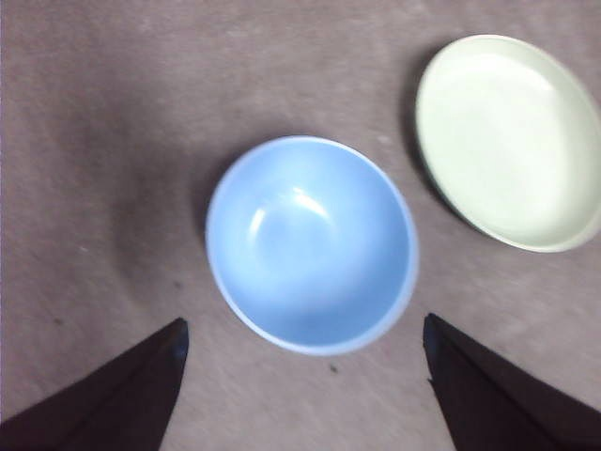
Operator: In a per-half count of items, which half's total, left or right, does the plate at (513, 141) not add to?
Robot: Left.
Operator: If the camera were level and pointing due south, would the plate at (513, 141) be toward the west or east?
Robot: West.
